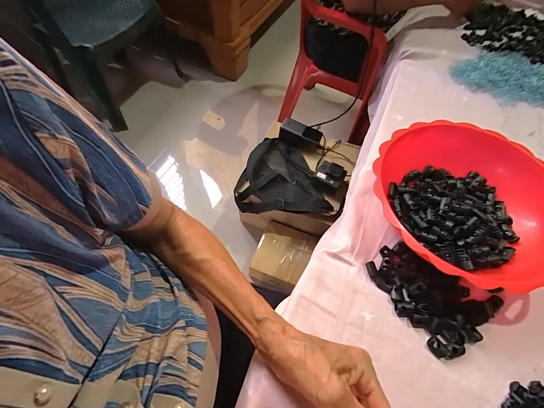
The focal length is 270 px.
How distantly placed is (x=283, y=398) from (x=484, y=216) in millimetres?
354

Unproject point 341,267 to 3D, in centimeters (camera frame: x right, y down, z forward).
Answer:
(9.2, 8.4, 35.2)

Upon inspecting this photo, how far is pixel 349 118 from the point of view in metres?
1.154

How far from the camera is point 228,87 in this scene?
133.3cm

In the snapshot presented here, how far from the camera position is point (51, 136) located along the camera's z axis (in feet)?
0.533

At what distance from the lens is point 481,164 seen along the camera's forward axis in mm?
419

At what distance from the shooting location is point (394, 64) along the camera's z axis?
716 mm

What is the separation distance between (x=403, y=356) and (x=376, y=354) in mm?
31

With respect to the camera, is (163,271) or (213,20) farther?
(213,20)

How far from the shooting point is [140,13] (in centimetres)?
92.8

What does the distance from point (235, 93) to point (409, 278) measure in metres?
1.248

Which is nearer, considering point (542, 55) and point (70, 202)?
point (70, 202)

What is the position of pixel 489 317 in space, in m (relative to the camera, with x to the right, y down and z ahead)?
(0.269, 0.140, 0.329)

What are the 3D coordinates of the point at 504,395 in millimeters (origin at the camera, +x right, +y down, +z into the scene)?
(251, 208, 287)

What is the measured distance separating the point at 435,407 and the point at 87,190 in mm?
391

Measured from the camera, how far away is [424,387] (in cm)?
28.7

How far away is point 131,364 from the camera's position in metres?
0.240

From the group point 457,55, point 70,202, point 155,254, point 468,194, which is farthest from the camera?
point 457,55

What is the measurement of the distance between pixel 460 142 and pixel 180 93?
1.381 meters

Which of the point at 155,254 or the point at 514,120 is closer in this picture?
the point at 155,254

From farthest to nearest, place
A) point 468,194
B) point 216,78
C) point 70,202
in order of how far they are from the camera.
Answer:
point 216,78
point 468,194
point 70,202

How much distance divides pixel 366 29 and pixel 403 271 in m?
0.705

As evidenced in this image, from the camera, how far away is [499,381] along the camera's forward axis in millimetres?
295
